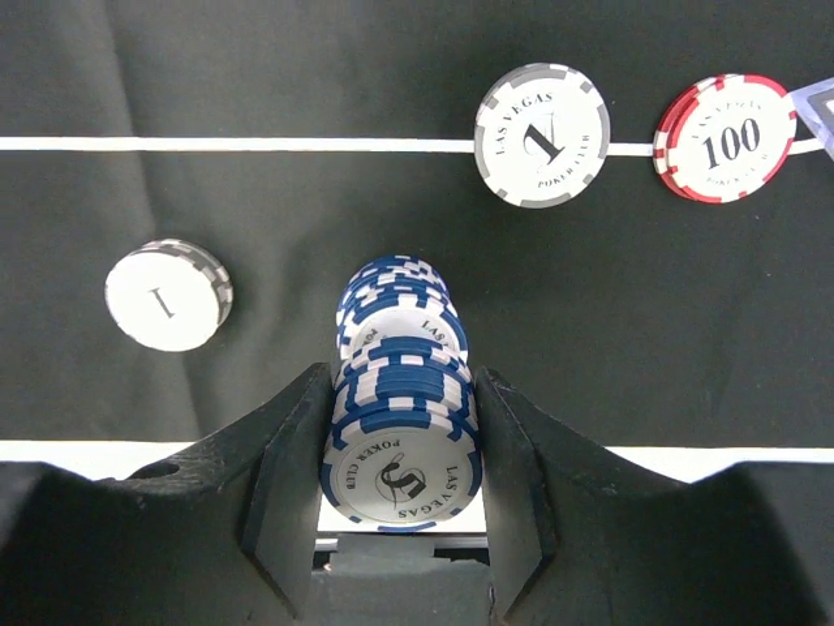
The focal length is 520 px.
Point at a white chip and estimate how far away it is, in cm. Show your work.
Pixel: (163, 300)
Opposite edges: (106, 287), (222, 316)
Apparent size = √((222 - 106)² + (316 - 287)²) = 120 px
True size ≈ 4.1 cm
Depth = focal length × true size / apparent size = 520 × 4.1 / 120 = 17.8 cm
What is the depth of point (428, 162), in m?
0.17
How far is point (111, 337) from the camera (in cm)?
20.4
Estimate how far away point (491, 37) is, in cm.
15.5
